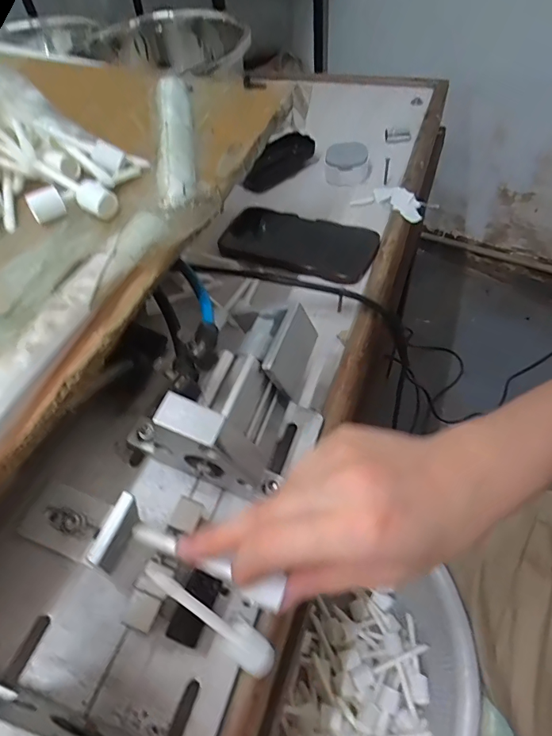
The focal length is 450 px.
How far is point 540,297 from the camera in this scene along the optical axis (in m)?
1.397

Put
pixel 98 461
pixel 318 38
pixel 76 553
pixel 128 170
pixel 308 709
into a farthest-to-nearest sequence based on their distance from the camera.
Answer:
pixel 318 38, pixel 308 709, pixel 128 170, pixel 98 461, pixel 76 553

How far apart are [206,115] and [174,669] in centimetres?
39.4

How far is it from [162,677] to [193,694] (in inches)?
0.78

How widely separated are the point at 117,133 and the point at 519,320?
130.8 centimetres

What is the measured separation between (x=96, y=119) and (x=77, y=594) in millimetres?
349

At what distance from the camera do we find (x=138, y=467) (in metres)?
0.299

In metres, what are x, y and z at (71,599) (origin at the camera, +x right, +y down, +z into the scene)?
(-0.116, 0.132, 0.255)

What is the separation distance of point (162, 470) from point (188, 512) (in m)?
0.048

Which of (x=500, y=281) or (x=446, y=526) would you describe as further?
(x=500, y=281)

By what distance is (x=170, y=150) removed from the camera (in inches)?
12.71

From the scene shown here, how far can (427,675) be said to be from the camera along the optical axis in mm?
447

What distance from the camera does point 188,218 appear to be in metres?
0.290

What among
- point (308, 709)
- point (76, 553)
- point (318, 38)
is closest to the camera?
point (76, 553)

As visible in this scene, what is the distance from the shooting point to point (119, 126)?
368 millimetres

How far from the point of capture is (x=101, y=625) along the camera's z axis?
25.3 centimetres

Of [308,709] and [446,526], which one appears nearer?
[446,526]

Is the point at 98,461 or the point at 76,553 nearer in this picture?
the point at 76,553

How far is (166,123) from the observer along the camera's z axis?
34.2 centimetres

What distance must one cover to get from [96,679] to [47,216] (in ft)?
0.938

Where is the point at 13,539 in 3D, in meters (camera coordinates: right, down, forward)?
(-0.151, 0.099, 0.258)

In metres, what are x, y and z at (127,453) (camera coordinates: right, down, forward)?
(-0.100, 0.058, 0.302)

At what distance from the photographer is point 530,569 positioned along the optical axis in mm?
383
